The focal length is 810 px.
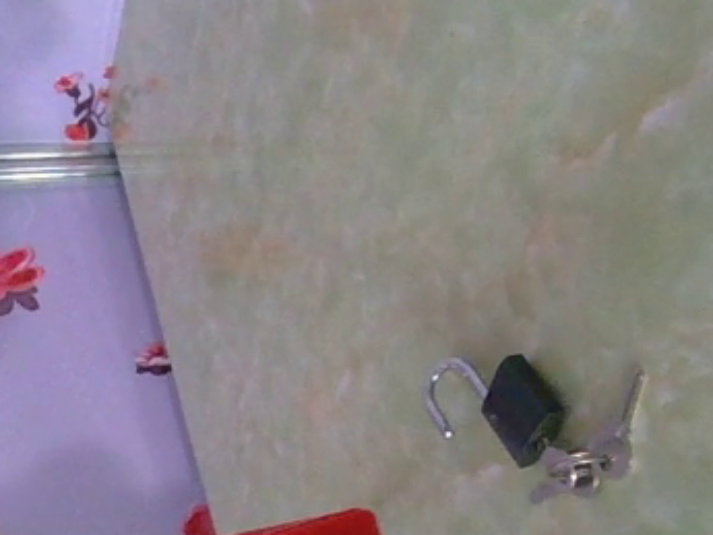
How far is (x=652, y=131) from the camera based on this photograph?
24.0cm

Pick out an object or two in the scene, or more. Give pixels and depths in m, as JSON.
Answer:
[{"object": "small black padlock", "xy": [521, 407], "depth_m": 0.280}]

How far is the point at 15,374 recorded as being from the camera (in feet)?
2.448

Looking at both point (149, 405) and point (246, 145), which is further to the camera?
point (149, 405)

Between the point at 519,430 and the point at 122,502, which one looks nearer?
the point at 519,430

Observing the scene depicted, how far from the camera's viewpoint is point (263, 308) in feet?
1.680

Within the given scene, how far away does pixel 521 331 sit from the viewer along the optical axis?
0.973ft

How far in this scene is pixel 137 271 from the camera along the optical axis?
852 millimetres

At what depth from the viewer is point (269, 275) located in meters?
0.496

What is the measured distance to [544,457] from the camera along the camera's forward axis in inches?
11.09

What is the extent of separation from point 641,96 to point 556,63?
1.50 inches

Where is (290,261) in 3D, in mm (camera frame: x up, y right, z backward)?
(3, -39, -469)

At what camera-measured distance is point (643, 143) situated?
243 millimetres

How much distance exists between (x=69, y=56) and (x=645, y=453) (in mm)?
670

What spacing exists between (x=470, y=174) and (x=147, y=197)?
0.467 meters

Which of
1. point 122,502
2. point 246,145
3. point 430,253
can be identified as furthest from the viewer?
point 122,502

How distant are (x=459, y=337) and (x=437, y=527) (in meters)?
0.092

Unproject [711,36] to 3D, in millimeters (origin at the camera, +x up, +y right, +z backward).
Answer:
(60, 93, -221)
